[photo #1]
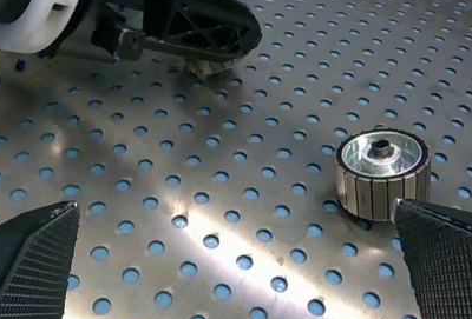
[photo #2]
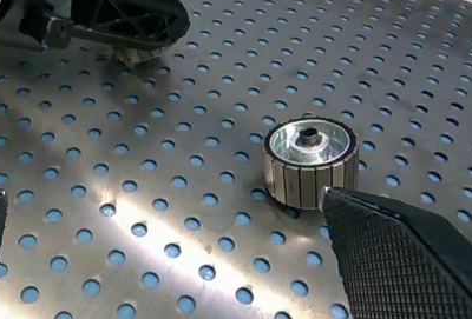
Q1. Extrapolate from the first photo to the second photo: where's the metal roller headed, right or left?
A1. Left

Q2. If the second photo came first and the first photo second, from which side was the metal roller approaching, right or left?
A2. Left

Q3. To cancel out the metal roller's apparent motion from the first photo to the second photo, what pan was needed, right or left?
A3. Left

